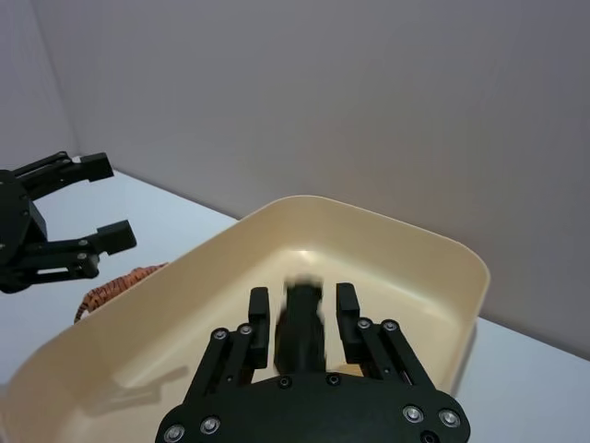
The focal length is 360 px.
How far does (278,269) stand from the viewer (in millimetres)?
447

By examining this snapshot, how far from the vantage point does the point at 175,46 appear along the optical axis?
46.6cm

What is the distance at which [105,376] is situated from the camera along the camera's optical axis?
304 millimetres

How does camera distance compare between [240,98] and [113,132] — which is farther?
[113,132]

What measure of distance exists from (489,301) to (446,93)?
0.727 feet

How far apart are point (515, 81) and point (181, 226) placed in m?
0.443

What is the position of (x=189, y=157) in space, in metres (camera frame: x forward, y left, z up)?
(0.553, 0.164, 0.098)

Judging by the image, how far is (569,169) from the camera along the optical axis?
11.48 inches

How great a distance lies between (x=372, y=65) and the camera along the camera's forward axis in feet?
1.114

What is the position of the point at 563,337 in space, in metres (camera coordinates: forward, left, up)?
(0.354, -0.263, -0.114)

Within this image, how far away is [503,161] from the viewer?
1.037 ft

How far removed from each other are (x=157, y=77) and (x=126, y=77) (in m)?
0.074

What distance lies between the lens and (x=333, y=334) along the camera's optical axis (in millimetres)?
369

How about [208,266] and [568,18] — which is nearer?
[568,18]

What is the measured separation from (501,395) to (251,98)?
0.400 metres

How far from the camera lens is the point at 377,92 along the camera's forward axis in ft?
1.148

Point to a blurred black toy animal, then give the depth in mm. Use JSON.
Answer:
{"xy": [300, 325], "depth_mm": 151}

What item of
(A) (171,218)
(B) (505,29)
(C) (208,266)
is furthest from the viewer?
(A) (171,218)
